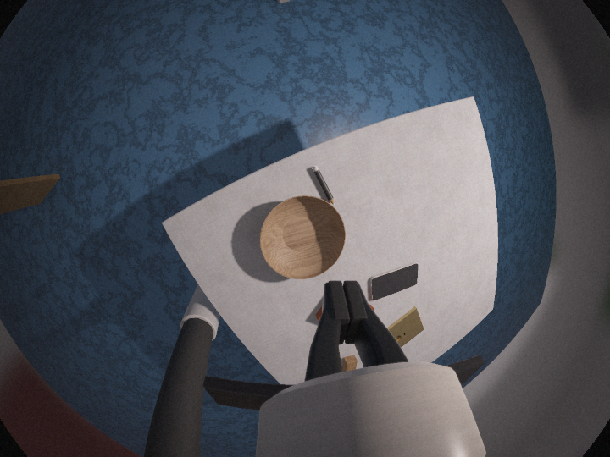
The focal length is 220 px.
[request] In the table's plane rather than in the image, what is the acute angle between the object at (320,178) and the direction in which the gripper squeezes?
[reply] ~60 deg
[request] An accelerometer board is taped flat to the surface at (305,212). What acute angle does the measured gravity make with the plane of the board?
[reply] ~66 deg
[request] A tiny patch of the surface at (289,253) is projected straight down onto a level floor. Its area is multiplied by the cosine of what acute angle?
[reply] ~24 deg
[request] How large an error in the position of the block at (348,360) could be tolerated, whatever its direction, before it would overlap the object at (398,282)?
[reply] ~20.0 cm
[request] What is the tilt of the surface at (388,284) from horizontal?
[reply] ~0 deg
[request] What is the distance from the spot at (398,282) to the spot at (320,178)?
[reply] ~33.8 cm
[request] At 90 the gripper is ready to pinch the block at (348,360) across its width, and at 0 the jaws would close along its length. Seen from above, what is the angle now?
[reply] ~88 deg
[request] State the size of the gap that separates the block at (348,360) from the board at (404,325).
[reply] ~11.4 cm
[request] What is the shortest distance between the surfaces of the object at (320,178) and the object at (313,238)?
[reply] ~2.2 cm
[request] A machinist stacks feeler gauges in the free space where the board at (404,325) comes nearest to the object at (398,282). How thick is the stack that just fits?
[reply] ~8.4 cm
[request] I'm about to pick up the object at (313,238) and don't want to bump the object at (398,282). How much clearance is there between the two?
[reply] ~13.4 cm
